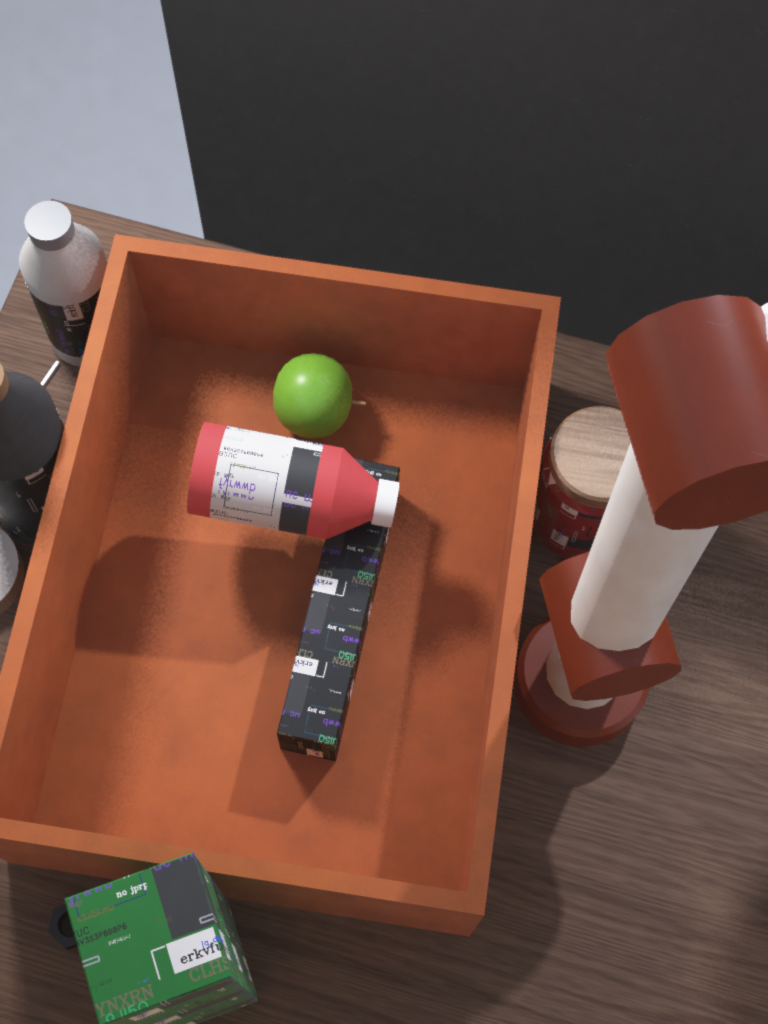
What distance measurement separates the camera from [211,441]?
919 mm

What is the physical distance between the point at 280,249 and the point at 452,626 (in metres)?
0.729

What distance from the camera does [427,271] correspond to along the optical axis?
1552mm

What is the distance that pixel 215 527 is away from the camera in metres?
1.015

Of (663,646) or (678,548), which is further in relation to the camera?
(663,646)

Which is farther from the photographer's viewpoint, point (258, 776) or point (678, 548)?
point (258, 776)

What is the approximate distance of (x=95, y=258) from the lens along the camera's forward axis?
0.970 m

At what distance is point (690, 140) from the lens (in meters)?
1.236

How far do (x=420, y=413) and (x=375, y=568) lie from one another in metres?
0.147

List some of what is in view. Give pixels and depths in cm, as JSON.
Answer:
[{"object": "box", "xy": [160, 947], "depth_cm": 71.8}]

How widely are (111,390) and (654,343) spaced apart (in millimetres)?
499

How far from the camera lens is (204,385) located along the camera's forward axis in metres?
1.057

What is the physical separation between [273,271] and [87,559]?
0.231 meters

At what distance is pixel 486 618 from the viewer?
3.260ft

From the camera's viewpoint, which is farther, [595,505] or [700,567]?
[700,567]

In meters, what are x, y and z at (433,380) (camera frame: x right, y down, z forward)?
(0.036, -0.096, 1.061)

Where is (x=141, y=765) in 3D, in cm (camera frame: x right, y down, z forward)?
(-16.0, 16.7, 95.2)

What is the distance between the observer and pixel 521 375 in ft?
3.411
